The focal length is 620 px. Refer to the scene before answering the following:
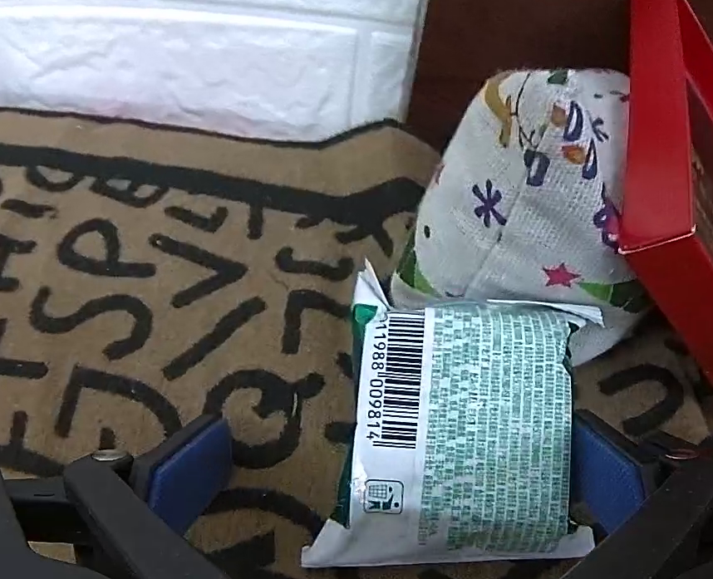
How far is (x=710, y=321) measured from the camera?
13.5 centimetres

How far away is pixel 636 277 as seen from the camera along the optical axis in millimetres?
143

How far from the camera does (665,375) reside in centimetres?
18.0

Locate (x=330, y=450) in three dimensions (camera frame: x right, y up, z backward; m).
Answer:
(-0.007, -0.043, -0.164)

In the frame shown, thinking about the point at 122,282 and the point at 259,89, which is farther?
the point at 259,89

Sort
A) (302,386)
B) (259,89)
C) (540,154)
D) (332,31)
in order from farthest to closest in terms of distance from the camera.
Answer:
(259,89)
(332,31)
(302,386)
(540,154)

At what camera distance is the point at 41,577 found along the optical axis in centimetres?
6.3

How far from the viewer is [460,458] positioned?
5.24 inches

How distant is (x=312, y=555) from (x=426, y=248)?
8.5 cm

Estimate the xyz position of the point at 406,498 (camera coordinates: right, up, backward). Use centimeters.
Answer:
(1.1, -4.6, -13.2)

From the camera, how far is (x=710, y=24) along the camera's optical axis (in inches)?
8.05

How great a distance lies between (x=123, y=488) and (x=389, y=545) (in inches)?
2.69

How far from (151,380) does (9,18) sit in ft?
0.70

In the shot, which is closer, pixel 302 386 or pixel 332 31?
pixel 302 386

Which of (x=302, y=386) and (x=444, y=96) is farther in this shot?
(x=444, y=96)

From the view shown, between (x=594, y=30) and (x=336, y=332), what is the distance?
0.16 m

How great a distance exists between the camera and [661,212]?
0.417ft

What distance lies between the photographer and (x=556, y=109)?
11.8 centimetres

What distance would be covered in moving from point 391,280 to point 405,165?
62mm

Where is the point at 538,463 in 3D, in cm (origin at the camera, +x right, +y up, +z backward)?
(4.0, -3.9, -13.2)

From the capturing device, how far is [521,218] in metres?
0.14

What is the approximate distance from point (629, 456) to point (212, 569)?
7.8 cm

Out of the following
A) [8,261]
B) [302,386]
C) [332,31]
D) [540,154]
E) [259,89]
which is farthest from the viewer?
[259,89]
